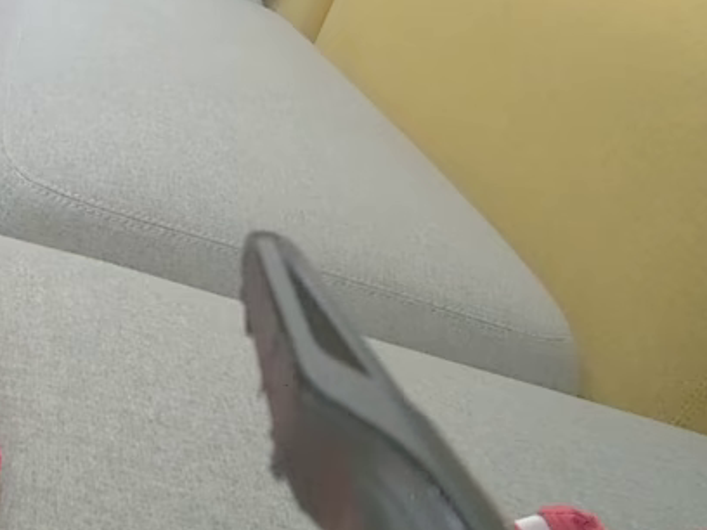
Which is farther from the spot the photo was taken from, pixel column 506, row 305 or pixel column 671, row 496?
pixel column 506, row 305
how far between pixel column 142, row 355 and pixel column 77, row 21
26.3 in
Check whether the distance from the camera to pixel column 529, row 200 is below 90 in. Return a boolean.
true
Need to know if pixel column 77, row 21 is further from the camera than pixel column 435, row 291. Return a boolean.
true
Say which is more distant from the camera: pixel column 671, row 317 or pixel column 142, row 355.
pixel column 671, row 317
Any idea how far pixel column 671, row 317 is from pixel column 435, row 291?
8.1 in
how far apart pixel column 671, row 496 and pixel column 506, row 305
11.4 in
